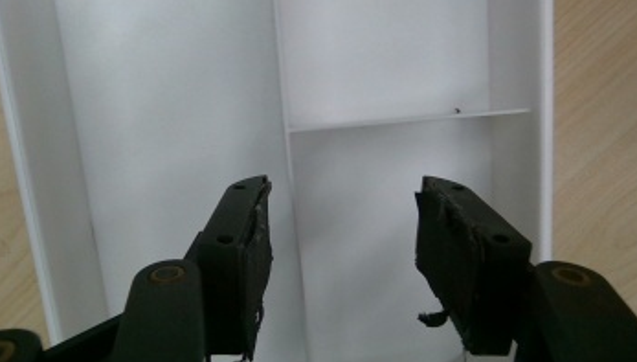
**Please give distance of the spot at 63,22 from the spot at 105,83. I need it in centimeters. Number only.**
2.4

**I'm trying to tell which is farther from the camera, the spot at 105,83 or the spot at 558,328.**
spot at 105,83

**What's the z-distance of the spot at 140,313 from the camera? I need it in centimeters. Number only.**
6.2

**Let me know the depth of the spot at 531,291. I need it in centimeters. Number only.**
7.2

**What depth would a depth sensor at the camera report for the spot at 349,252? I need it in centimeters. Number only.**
15.3

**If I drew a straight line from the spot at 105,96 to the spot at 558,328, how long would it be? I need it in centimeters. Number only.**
14.7

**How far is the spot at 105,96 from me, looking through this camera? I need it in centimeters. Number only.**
13.9

